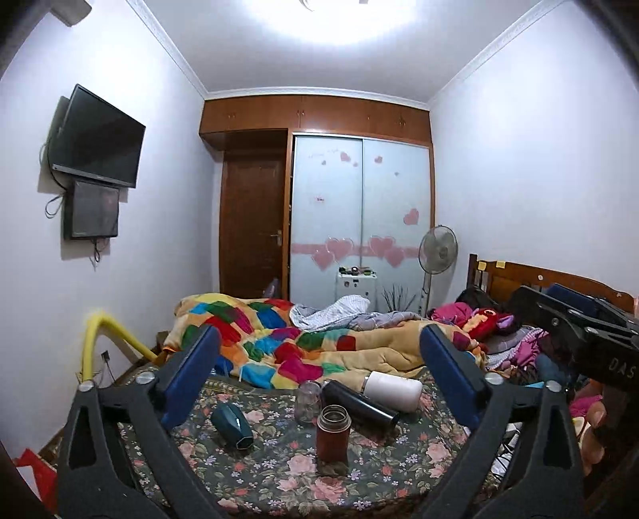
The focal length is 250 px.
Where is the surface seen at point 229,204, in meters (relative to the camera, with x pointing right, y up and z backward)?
(-1.160, 0.681, -2.973)

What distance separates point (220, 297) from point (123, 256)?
0.815 m

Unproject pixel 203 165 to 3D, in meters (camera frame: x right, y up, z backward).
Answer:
(-1.368, 1.081, -2.518)

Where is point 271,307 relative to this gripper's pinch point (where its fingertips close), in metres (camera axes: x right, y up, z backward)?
(-0.265, -0.243, -1.193)

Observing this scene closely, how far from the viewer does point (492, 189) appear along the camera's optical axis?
4.785ft

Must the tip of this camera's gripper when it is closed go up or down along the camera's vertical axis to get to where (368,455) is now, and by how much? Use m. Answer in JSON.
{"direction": "down", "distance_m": 0.360}

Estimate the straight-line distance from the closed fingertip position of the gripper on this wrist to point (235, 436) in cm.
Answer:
41.6

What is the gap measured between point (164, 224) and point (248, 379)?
1.676 meters

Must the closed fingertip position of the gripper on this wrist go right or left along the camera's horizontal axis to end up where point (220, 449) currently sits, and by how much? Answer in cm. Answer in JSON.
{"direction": "left", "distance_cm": 20.1}

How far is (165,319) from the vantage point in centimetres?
179.8

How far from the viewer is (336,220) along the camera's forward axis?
2436mm

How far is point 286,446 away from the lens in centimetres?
38.9

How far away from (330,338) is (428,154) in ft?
7.687

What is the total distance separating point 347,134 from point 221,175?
5.573 ft

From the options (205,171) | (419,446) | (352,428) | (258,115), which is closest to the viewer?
(419,446)

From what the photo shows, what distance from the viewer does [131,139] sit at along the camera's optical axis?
107.9cm

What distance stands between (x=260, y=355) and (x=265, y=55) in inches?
90.56

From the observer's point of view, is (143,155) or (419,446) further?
(143,155)

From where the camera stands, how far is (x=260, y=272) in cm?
305.4

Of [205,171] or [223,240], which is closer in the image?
[205,171]

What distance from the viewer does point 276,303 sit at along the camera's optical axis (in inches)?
54.26

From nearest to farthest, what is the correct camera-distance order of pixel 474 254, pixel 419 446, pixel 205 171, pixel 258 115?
pixel 419 446 < pixel 474 254 < pixel 258 115 < pixel 205 171

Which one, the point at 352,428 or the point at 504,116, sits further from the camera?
the point at 504,116

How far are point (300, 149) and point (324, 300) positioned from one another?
1.574 meters

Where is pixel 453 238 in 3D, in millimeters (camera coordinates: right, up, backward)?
(1196, 172, -1962)

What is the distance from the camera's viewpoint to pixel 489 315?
106.3cm

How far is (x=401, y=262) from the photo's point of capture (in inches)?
97.58
